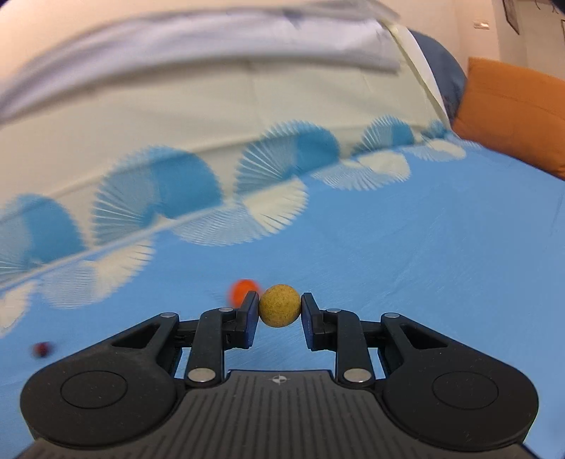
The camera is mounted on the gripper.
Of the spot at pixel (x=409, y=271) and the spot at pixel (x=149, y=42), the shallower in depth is the spot at pixel (x=409, y=271).
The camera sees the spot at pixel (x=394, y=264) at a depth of 0.318m.
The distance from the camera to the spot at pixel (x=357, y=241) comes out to 0.367m.
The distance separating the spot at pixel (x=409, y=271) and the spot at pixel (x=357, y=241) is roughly 0.091m.
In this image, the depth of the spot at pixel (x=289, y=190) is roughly 0.516m.
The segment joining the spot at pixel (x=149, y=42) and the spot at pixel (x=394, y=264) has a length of 0.569m.
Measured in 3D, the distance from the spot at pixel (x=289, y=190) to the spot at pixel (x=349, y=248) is 0.209m.
